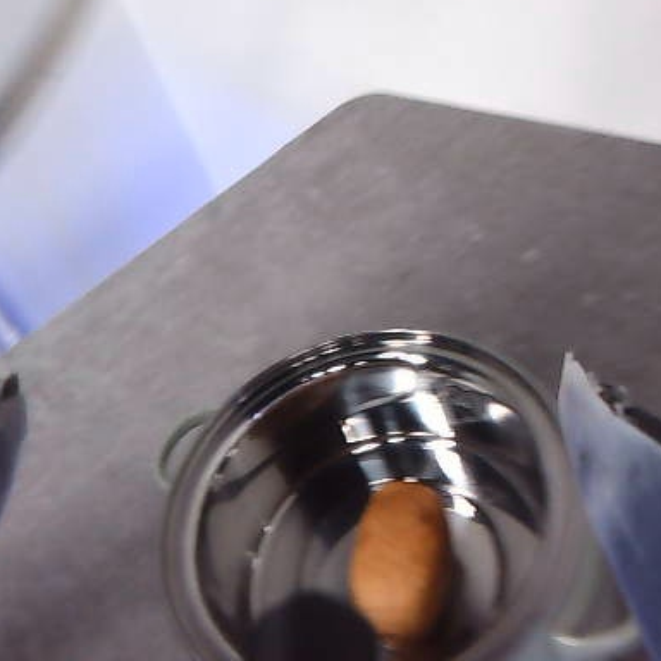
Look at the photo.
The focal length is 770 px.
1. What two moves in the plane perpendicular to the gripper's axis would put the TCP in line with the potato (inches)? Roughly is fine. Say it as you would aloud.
Right: two inches / down: nine inches.
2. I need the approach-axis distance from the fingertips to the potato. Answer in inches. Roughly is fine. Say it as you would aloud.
Eight inches.
